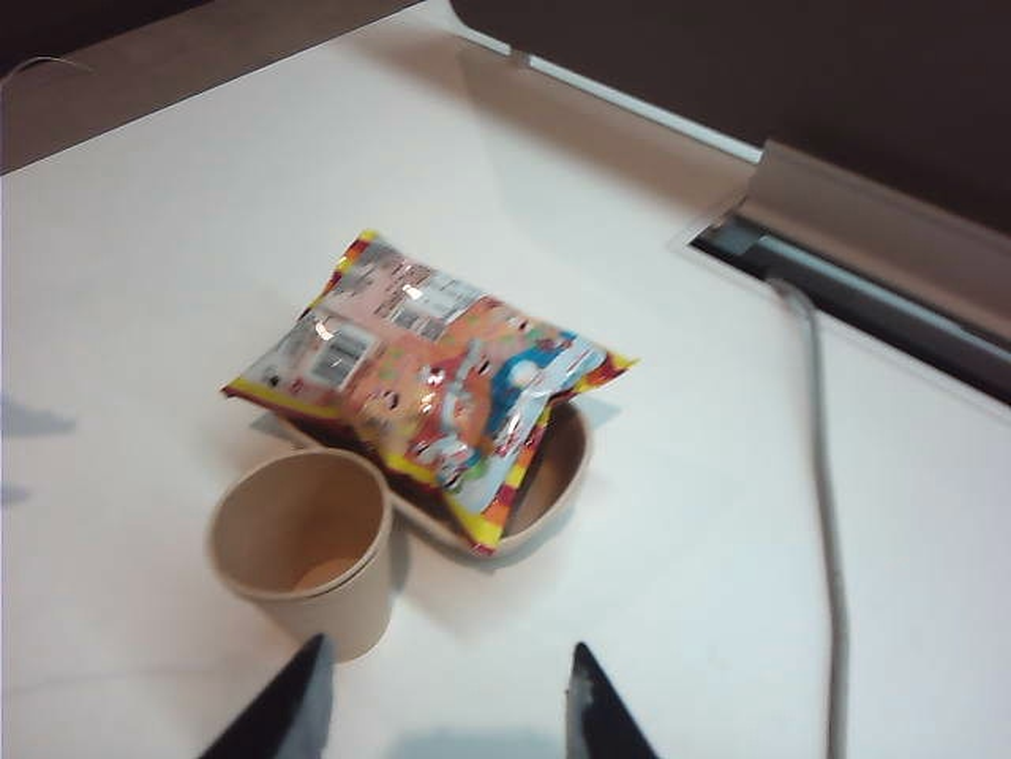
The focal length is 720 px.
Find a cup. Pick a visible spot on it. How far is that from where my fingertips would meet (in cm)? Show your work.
Where the fingertips would meet: at (447, 657), depth ≈ 9.6 cm
Cup: at (300, 530), depth ≈ 36.7 cm
Ahead = object depth - fingertip depth = 36.7 - 9.6 = 27.1 cm
Right of the fingertips ≈ -10.0 cm
Down from the fingertips ≈ 4.1 cm
Distance = √(ahead² + right² + down²) = √(27.1² + (-10.0)² + 4.1²) = 29.2 cm
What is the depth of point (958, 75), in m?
0.499
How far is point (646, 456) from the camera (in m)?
0.453
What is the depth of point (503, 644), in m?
0.375
